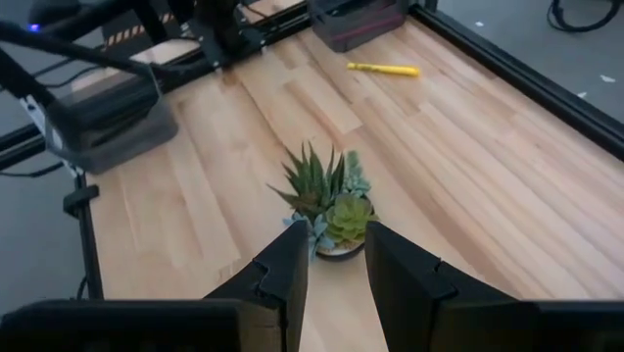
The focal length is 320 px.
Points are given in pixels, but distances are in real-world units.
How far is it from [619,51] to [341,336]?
221.1cm

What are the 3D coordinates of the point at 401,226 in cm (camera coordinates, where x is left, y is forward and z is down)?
(-12.3, 43.8, 7.0)

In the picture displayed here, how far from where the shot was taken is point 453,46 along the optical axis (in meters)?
0.620

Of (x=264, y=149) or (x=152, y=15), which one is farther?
(x=152, y=15)

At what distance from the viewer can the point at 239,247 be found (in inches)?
17.85

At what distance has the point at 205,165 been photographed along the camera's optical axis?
1.787 ft

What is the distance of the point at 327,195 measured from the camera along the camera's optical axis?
14.81 inches

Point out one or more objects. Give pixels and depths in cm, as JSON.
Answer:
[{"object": "small potted succulent", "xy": [327, 200], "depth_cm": 37.7}]

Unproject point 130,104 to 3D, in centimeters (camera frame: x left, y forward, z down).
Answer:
(36.1, 62.8, -14.2)

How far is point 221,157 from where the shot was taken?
0.549 meters

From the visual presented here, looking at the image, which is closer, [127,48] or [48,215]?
[48,215]

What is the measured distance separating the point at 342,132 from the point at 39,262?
1.741 feet

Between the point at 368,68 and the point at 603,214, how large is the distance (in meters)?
0.423

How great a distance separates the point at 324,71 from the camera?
2.075 feet

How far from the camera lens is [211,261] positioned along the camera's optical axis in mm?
448

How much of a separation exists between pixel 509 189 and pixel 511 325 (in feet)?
1.563

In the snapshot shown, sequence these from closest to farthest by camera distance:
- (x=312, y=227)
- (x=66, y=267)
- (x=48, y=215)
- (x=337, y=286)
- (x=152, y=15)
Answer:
1. (x=312, y=227)
2. (x=337, y=286)
3. (x=66, y=267)
4. (x=48, y=215)
5. (x=152, y=15)

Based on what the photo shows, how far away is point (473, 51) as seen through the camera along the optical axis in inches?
23.22
